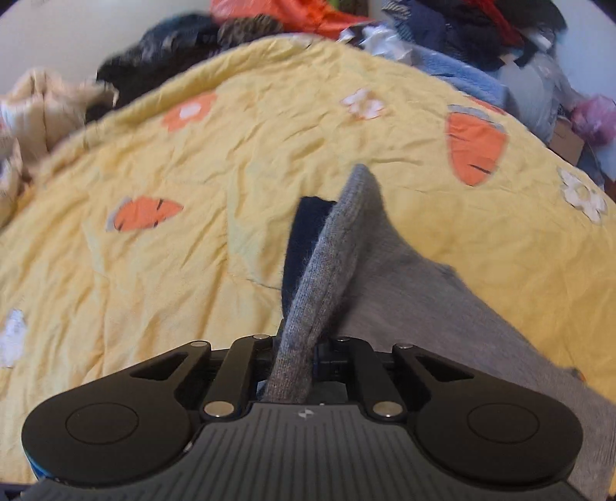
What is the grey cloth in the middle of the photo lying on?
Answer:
The grey cloth is lying on a yellow patterned fabric.
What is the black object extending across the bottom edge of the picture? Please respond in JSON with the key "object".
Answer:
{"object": "gripper"}
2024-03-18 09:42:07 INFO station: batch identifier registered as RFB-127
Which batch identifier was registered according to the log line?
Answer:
RFB-127
How much more distant from the viewpoint is the surface at (117, 86) than the surface at (175, 84)?
Answer:
8.4 centimetres
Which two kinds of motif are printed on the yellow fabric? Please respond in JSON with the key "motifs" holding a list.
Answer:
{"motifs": ["carrots", "flowers"]}
Which one's nearer, the surface at (429, 97) or the grey garment at (443, 320)?
Answer:
the grey garment at (443, 320)
